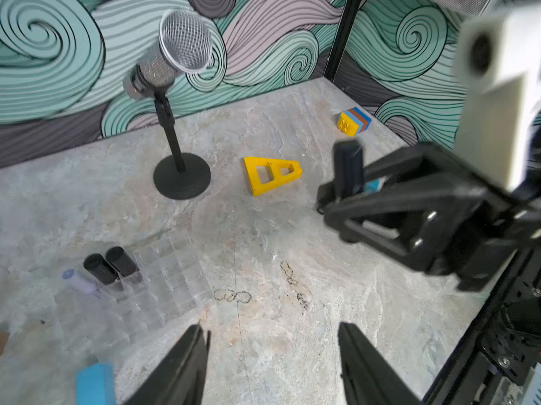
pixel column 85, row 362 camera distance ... 29.8 cm.
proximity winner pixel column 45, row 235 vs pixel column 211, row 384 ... Pixel column 211, row 384.
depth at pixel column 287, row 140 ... 60.3 cm.
